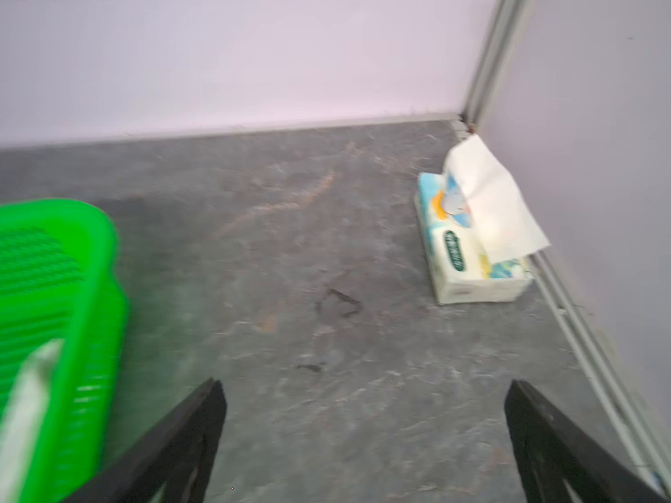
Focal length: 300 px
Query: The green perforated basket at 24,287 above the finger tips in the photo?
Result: Yes
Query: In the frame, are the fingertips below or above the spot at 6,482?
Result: Above
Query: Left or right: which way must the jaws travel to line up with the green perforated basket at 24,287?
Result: Left
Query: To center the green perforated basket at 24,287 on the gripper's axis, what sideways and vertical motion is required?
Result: Left by 12.9 in and down by 3.7 in
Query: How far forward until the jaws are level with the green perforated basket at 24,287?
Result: About 7.0 in
